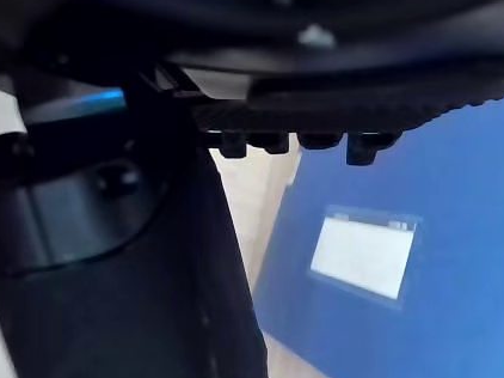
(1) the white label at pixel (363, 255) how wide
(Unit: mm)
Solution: The real width of the white label at pixel (363, 255) is roughly 42 mm.
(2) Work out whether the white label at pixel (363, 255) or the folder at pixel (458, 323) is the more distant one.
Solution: Given the white label at pixel (363, 255) and the folder at pixel (458, 323), the farther one from the lens is the white label.
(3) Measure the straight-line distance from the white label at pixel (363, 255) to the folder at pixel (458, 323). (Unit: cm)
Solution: Between the white label at pixel (363, 255) and the folder at pixel (458, 323), the distance is 7 cm.
